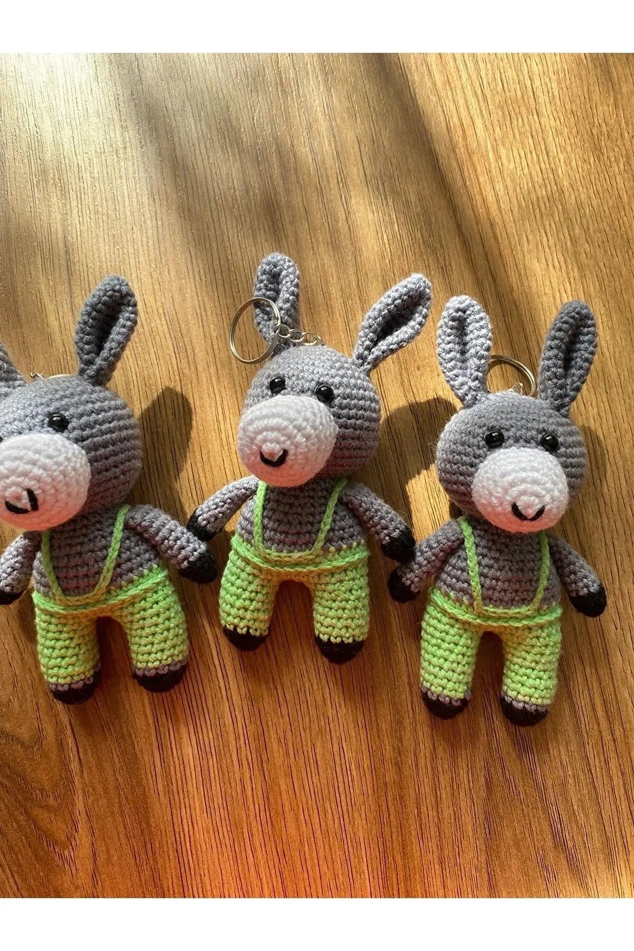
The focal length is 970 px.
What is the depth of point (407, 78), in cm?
39.7
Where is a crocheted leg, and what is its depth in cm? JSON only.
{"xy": [156, 636], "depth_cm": 35.2}
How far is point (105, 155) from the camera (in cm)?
39.5
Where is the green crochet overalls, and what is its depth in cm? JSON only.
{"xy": [508, 624], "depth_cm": 34.6}
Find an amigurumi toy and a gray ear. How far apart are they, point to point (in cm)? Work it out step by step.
Amigurumi toy: at (504, 517), depth ≈ 32.5 cm
Gray ear: at (567, 356), depth ≈ 35.6 cm
Difference across the image ≈ 6.5 cm
Depth difference = 35.6 − 32.5 = 3.1 cm
Total distance = √(difference across the image² + depth difference²) = √(6.5² + 3.1²) = 7.2 cm
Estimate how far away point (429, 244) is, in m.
0.388
